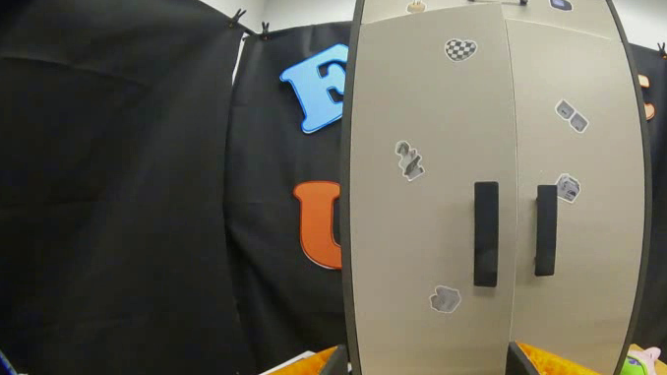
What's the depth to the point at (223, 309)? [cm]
92.3
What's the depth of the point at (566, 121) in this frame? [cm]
34.0
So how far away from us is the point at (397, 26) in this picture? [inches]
15.3
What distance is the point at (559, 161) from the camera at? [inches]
13.5
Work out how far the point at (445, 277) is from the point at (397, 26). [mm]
388
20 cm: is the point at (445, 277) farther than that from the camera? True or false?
True.
